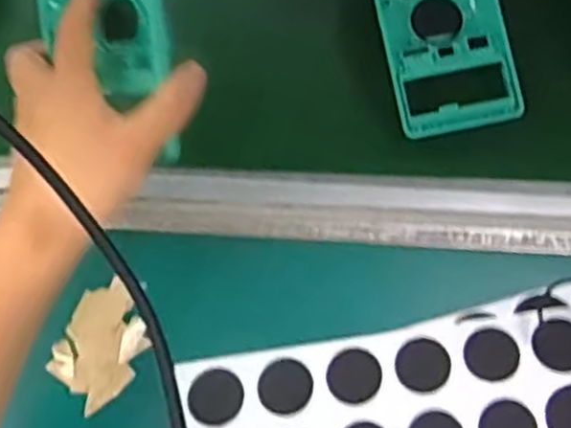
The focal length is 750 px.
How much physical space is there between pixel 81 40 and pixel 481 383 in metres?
0.282

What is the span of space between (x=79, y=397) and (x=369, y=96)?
0.834ft

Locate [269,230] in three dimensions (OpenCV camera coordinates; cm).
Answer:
(-0.8, 0.8, 47.1)

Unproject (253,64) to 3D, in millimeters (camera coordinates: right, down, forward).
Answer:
(-21, -104, 510)

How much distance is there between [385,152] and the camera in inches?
19.49

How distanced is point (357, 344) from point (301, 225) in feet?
0.277

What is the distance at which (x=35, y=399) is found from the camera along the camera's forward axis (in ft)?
1.493

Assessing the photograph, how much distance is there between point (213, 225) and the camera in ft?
1.559

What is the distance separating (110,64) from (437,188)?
0.213 metres

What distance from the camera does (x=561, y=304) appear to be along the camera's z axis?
41.3 cm

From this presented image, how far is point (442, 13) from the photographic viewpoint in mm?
497

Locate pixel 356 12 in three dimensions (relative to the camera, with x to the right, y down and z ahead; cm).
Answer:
(5.1, -14.3, 51.2)

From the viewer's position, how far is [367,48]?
0.504 meters

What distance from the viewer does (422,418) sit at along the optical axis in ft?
1.322

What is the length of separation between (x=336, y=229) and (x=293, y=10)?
170mm

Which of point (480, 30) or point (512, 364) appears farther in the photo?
point (480, 30)

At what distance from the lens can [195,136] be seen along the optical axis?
0.506 metres

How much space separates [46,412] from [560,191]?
1.082ft

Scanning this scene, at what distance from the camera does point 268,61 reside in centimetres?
50.9
